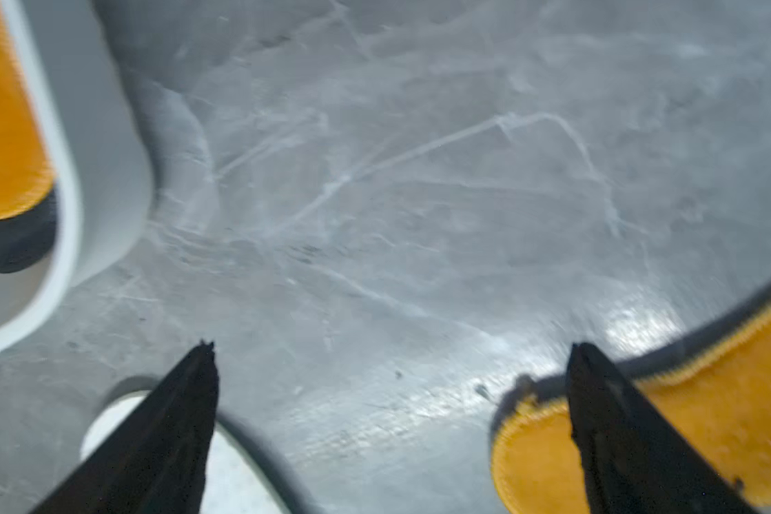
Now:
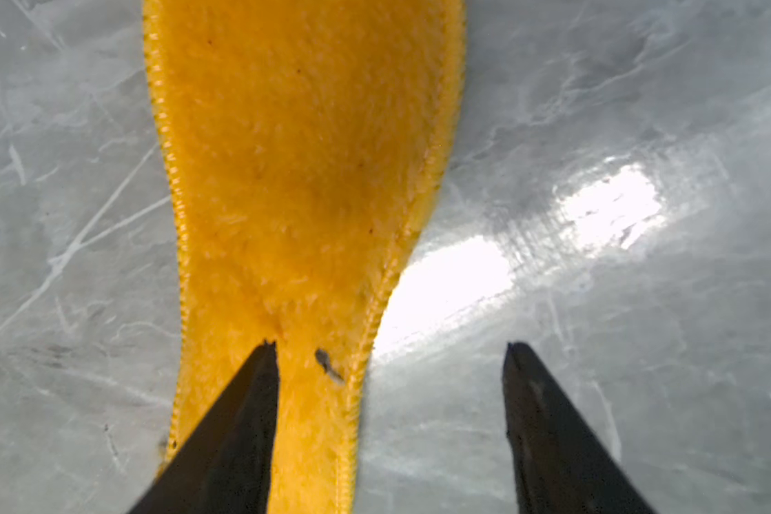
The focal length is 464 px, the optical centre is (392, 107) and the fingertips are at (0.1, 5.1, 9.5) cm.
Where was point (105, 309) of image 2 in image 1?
[352, 222]
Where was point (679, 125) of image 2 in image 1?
[723, 140]
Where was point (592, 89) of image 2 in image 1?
[672, 114]
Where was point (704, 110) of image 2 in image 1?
[737, 134]
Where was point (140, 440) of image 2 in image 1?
[348, 325]
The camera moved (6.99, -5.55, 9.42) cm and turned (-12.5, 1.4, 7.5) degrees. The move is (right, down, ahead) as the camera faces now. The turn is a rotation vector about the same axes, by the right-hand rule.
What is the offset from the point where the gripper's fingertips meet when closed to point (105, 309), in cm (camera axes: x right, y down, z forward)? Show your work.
Same point in image 1: (352, 222)
Lens distortion: small
Without the rotation = (352, 222) rotated by (12.5, -1.4, -7.5) degrees = (350, 124)
Disparity in x = 350 - 105 = 245 px
Pixels from centre = 350 - 392 = -42 px
Depth = (focal length * move right - pixels from centre * move ahead) / disparity = (464 * 6.99 - (-42) * 9.42) / 245 = (3243.36 - (-395.64)) / 245 = 3639 / 245 = 14.9 cm
Right of the camera ≈ -9.2 cm
Down from the camera ≈ 6.0 cm
From the fingertips = (right, down, depth) - fingertips = (-9.2, 6.0, 14.9) - (0.1, 5.1, 9.5) = (-9.3, 0.9, 5.4) cm
Would closing now pinch that exact spot? no
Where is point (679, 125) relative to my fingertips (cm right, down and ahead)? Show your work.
Same point in image 1: (723, 140)
Lens distortion: small
Without the rotation = (723, 140) rotated by (12.5, -1.4, -7.5) degrees = (707, -4)
Disparity in y = -4 - 125 = -129 px
Pixels from centre = -4 - 107 = -111 px
Depth = (focal length * move down - pixels from centre * move ahead) / disparity = (464 * (-5.55) - (-111) * 9.42) / (-129) = (-2575.2 - (-1045.62)) / (-129) = -1529.58 / (-129) = 11.9 cm
Right of the camera = (x - centre x) * depth / focal length = (679 - 392) * 11.9 / 464 = 7.4 cm
Down from the camera = (y - centre y) * depth / focal length = (125 - 107) * 11.9 / 464 = 0.5 cm
From the fingertips = (right, down, depth) - fingertips = (7.4, 0.5, 11.9) - (0.1, 5.1, 9.5) = (7.3, -4.6, 2.4) cm
Would closing now pinch that exact spot? no
